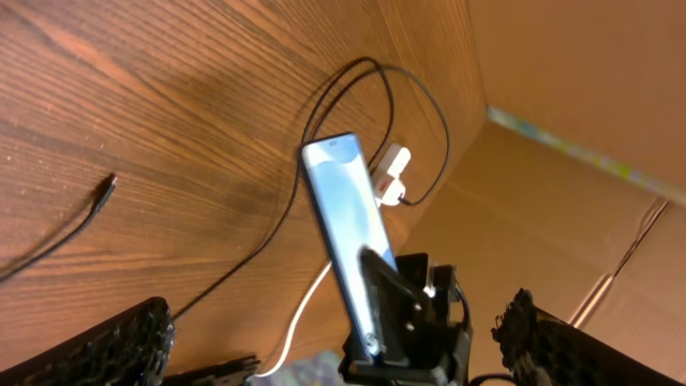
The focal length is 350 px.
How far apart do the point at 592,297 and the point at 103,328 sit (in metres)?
0.962

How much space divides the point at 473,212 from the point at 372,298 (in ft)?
2.517

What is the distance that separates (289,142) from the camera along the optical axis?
43.9 cm

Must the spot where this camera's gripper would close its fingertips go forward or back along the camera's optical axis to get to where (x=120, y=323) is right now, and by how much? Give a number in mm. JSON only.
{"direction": "back", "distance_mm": 19}

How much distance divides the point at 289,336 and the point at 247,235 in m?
0.347

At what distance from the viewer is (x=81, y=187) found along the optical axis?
285 millimetres

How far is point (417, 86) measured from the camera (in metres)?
0.600

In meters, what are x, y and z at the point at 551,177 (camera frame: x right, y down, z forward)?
(0.525, -0.041, 0.876)

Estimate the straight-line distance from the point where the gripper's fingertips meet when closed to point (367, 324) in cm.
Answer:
16.5

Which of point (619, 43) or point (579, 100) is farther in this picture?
point (579, 100)

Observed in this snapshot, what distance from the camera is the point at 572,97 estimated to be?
0.649m

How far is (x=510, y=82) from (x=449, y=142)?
0.182 meters

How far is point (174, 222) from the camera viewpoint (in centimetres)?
37.2

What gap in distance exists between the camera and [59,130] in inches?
9.98

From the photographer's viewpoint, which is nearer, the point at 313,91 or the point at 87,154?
the point at 87,154

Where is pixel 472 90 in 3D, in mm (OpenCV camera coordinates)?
(290, -233, 787)

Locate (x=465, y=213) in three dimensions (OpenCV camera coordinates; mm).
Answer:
(332, 56, 951)

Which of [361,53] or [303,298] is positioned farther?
[303,298]

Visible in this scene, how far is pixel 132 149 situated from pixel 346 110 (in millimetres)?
279

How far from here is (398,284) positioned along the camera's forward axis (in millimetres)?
266

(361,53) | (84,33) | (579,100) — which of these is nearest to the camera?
(84,33)

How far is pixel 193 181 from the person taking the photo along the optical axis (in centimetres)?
36.3

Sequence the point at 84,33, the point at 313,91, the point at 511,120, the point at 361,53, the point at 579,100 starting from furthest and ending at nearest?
the point at 511,120, the point at 579,100, the point at 361,53, the point at 313,91, the point at 84,33

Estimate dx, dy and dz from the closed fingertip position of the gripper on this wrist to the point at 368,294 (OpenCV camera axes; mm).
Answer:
(18, 39, 156)

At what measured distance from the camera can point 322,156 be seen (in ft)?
0.779

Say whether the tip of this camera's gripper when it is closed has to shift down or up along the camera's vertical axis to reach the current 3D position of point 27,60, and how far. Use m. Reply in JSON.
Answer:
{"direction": "up", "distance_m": 0.119}

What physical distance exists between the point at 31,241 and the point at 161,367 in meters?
0.276
